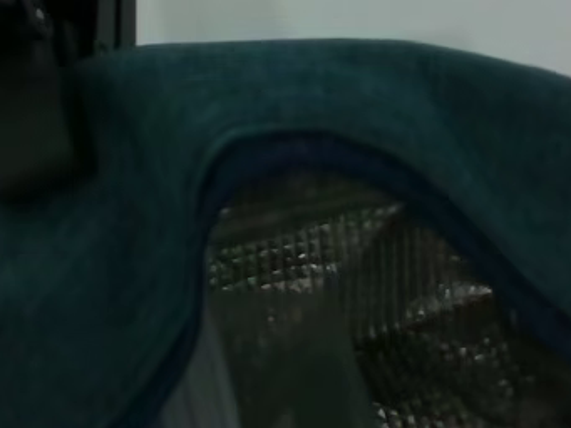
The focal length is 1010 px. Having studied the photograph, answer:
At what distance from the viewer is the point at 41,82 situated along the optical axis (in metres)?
0.225

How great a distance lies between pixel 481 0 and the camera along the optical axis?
56.7 centimetres

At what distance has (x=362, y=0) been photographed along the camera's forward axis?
566mm

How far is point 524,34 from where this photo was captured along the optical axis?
21.60 inches

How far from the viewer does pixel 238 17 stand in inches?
21.85

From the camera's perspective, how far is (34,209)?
223 millimetres

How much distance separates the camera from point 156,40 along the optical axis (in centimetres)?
54.1

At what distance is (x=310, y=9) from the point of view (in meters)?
0.560

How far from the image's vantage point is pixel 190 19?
1.816ft
